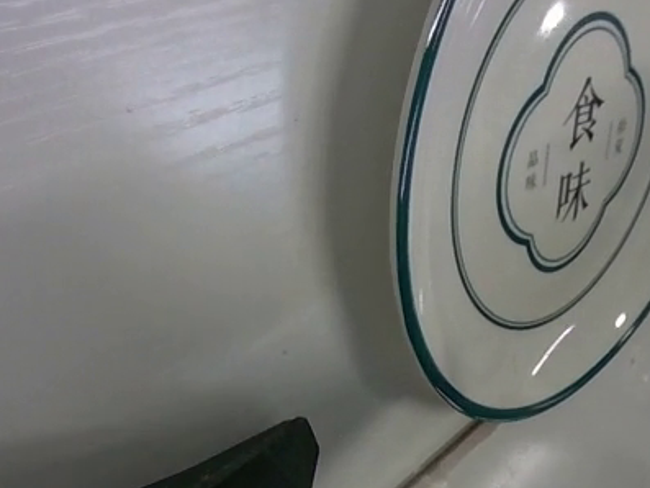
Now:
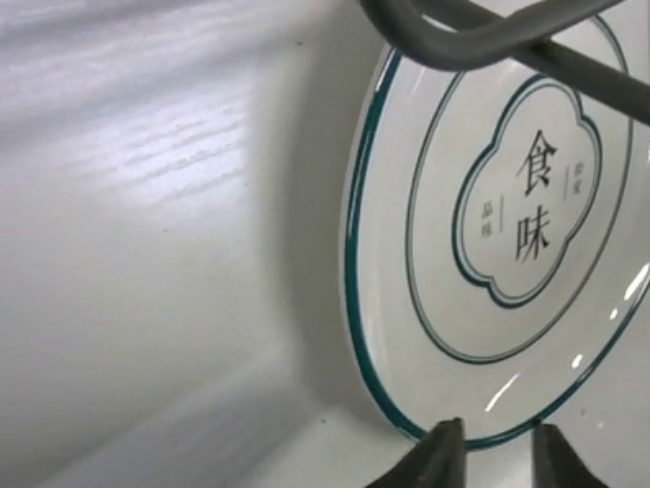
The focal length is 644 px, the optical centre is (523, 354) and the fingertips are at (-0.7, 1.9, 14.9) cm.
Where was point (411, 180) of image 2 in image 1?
[461, 121]
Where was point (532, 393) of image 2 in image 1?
[575, 357]
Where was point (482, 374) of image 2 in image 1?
[520, 340]
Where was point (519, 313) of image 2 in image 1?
[556, 277]
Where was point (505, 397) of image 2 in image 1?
[549, 360]
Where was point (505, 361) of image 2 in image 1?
[542, 326]
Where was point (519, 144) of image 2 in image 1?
[568, 91]
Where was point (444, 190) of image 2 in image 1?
[493, 134]
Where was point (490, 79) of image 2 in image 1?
[546, 13]
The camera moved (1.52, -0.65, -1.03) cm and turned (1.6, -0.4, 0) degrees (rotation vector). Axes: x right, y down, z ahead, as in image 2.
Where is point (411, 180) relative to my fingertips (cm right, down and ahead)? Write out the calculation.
In image 1: (461, 121)
Lens distortion: small
Corrected for the turn = (461, 121) rotated by (-1.6, 0.4, 0) degrees = (466, 141)
Parallax in x = 466 - 411 = 55 px
Pixels from centre = 466 - 523 = -57 px
Depth = (focal length * move right - pixels from centre * move ahead) / parallax = (644 * 1.52 - (-57) * (-1.03)) / 55 = (978.88 - 58.71) / 55 = 920.17 / 55 = 16.7 cm
Right of the camera = (x - centre x) * depth / focal length = (411 - 523) * 16.7 / 644 = -2.9 cm
Down from the camera = (y - centre y) * depth / focal length = (180 - 354) * 16.7 / 644 = -4.5 cm
From the fingertips = (right, down, depth) - fingertips = (-2.9, -4.5, 16.7) - (-0.7, 1.9, 14.9) = (-2.2, -6.4, 1.8) cm
Would the fingertips close on that exact spot? no
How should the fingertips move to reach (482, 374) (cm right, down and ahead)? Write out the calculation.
In image 1: (520, 340)
Lens distortion: small
Corrected for the turn = (520, 340) rotated by (-1.6, 0.4, 0) degrees = (524, 358)
Parallax in x = 524 - 482 = 42 px
Pixels from centre = 524 - 523 = 1 px
Depth = (focal length * move right - pixels from centre * move ahead) / parallax = (644 * 1.52 - 1 * (-1.03)) / 42 = (978.88 - (-1.03)) / 42 = 979.91 / 42 = 23.3 cm
Right of the camera = (x - centre x) * depth / focal length = (482 - 523) * 23.3 / 644 = -1.5 cm
Down from the camera = (y - centre y) * depth / focal length = (374 - 354) * 23.3 / 644 = 0.7 cm
From the fingertips = (right, down, depth) - fingertips = (-1.5, 0.7, 23.3) - (-0.7, 1.9, 14.9) = (-0.8, -1.2, 8.4) cm
Would the fingertips close on that exact spot? no
